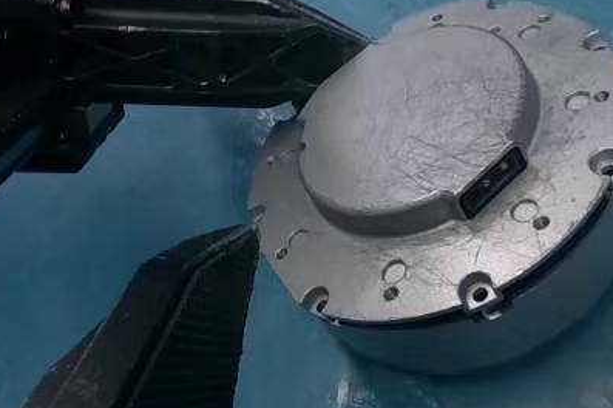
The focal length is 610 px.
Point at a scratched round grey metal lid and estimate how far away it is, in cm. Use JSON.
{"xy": [459, 150], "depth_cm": 11.9}
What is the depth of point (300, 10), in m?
0.15
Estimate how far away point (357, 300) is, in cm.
11.6
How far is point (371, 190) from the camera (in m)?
0.12
